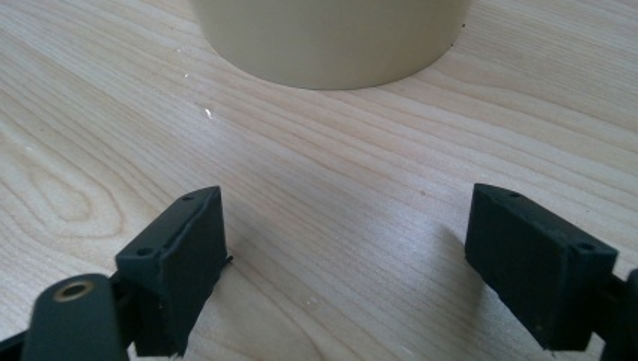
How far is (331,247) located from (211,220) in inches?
1.66

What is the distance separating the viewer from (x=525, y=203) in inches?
2.98

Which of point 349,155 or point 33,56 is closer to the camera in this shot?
point 349,155

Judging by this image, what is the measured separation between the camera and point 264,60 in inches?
5.17

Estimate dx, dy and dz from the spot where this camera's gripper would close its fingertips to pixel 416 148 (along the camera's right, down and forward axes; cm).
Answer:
(2.8, -1.9, 1.0)

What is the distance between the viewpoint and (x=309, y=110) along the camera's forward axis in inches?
5.18

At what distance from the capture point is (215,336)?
0.091 meters

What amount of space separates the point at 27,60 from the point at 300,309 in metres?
0.162

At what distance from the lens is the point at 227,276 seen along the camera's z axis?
0.327 feet

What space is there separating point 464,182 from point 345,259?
0.051 m

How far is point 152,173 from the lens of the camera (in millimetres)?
117

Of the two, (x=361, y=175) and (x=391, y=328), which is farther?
(x=361, y=175)

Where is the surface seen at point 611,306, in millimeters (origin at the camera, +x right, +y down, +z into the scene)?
(51, 22, 57)

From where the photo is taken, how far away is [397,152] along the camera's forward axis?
0.122 m

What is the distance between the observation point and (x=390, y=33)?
0.118 meters

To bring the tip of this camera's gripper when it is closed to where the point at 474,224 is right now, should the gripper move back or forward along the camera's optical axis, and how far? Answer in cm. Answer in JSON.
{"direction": "back", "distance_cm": 2.7}

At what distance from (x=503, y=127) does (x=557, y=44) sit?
63 mm

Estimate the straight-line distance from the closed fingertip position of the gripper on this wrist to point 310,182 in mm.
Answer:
13

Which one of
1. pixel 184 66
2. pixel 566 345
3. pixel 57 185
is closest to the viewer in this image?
pixel 566 345

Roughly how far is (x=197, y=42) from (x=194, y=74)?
21 mm

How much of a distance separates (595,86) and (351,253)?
13.0cm

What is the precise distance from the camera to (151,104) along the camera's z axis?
0.133 meters

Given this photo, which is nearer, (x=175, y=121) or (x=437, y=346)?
(x=437, y=346)

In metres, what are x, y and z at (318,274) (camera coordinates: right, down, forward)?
(0.000, 0.029, 0.100)

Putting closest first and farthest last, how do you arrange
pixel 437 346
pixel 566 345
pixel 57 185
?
pixel 566 345, pixel 437 346, pixel 57 185

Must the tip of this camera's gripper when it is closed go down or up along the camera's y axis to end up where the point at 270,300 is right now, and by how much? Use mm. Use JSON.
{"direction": "down", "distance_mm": 29}

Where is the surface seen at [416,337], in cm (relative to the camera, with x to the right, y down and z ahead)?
(2.7, 4.4, 9.1)
